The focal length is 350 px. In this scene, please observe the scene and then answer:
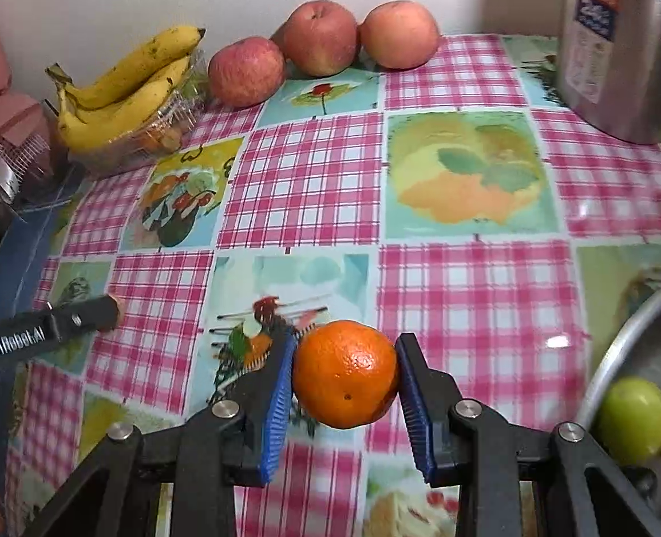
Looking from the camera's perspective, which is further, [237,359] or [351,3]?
[351,3]

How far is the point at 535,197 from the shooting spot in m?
0.199

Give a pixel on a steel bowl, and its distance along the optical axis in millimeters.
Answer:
[630, 335], 122 millimeters

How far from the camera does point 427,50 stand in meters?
0.264

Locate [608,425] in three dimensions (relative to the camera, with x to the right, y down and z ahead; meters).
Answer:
(0.129, 0.076, 0.114)

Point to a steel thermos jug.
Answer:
[636, 3]

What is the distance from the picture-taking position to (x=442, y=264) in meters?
0.202

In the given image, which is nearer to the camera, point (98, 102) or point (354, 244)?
point (354, 244)

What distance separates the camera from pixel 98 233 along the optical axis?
0.316 m

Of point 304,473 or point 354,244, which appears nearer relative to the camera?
point 304,473

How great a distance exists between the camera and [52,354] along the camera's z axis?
272 mm

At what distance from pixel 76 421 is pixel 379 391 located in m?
0.290

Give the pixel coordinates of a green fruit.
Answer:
(634, 419)

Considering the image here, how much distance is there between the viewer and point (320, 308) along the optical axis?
0.214 m

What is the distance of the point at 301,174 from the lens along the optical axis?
260 millimetres

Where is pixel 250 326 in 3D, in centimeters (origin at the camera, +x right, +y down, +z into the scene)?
(-5.2, 3.8, 22.3)

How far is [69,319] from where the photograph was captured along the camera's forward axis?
133mm

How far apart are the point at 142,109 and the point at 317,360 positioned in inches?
12.73

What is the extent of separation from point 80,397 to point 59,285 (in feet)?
0.481

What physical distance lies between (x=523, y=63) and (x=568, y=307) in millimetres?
242
